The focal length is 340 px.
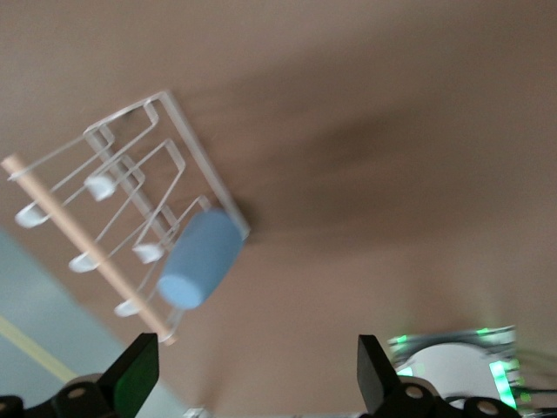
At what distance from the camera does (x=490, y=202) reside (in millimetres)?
414

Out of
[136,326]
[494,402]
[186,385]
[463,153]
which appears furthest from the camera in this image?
[186,385]

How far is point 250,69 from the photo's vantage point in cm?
36.8

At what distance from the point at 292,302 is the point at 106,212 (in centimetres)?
33.5

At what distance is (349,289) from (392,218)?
0.151 metres

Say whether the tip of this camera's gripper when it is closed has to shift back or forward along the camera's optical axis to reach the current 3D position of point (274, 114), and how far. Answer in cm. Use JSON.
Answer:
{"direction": "forward", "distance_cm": 22.9}

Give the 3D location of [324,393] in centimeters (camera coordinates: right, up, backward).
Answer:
(9.4, -39.4, -73.2)

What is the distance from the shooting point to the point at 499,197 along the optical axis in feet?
1.338

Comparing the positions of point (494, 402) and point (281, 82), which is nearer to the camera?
point (494, 402)

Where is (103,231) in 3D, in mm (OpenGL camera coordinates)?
(-294, -30, -553)

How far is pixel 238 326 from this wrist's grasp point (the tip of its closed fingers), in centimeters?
50.7

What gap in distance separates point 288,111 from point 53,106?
1.006 ft

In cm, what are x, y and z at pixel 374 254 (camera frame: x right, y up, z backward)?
(13.6, -6.1, -48.9)

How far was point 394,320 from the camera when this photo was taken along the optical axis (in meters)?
0.563

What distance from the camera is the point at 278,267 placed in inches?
21.06

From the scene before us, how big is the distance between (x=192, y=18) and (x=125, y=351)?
33.7cm

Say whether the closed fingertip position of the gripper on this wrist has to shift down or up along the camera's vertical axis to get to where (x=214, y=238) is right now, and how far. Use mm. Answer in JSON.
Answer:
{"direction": "up", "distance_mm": 32}

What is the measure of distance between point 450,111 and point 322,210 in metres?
0.192

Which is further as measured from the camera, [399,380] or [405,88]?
[405,88]

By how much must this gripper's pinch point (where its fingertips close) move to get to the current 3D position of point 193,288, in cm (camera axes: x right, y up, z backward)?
(-8.3, -1.9, -19.6)

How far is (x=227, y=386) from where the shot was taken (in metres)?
0.783

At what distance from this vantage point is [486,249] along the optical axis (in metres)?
0.454

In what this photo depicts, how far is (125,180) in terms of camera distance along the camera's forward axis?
481 millimetres

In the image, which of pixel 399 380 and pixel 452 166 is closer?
pixel 399 380

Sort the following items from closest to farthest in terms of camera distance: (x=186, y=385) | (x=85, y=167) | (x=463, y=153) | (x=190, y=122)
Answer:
(x=463, y=153)
(x=190, y=122)
(x=85, y=167)
(x=186, y=385)

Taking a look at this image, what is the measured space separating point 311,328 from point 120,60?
1.658 ft

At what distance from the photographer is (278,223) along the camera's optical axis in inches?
19.08
